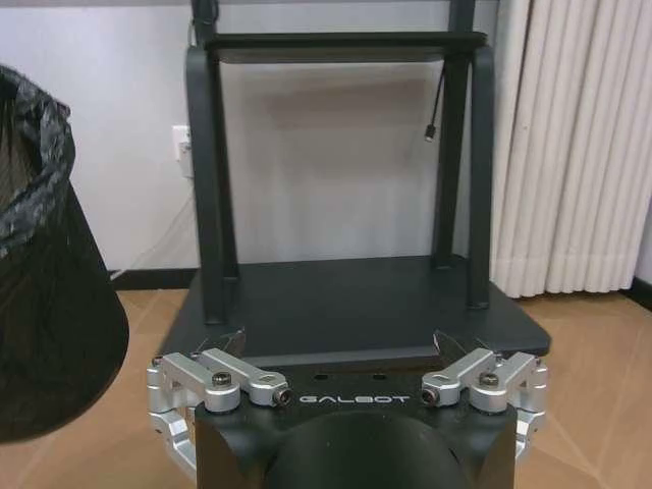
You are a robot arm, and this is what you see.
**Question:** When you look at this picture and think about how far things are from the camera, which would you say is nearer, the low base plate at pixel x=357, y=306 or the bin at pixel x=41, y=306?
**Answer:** bin

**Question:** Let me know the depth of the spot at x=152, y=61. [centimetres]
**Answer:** 91.8

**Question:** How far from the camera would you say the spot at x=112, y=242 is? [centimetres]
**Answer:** 106.7

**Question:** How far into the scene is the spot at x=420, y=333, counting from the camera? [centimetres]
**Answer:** 72.8

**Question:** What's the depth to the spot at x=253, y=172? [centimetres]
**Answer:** 101.4

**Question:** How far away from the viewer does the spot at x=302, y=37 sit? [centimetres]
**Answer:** 62.5

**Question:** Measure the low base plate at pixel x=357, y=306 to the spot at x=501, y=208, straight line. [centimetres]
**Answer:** 40.9

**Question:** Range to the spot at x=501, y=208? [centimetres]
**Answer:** 91.1

